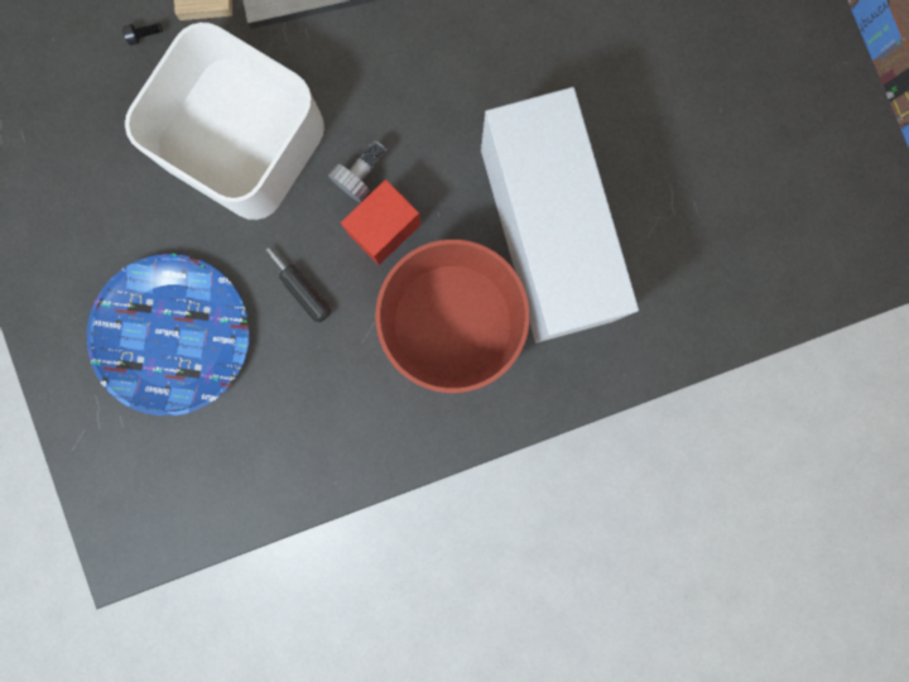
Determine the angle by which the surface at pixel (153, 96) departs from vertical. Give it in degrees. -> ~0°
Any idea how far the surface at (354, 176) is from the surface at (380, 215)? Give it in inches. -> ~2.4 in
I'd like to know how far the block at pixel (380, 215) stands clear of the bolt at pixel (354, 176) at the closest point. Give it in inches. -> ~0.5 in
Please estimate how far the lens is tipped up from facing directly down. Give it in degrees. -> ~3°
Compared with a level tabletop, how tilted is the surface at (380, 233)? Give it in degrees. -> ~0°
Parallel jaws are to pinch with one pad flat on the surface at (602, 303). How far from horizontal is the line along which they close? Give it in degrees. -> ~90°
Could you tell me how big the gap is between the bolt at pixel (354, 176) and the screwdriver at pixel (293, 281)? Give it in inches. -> ~4.2 in
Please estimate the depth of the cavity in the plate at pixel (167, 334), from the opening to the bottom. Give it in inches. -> ~0.6 in
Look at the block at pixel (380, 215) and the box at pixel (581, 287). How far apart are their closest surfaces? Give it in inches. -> ~3.7 in
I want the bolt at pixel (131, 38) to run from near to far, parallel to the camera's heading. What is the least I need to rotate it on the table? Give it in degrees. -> ~75°
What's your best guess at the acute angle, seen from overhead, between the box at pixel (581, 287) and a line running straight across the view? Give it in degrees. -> ~75°
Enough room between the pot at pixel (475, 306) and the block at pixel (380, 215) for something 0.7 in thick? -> Yes
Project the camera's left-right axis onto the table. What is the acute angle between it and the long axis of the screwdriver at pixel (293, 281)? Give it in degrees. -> ~50°
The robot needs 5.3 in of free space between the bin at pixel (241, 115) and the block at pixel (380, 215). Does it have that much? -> No
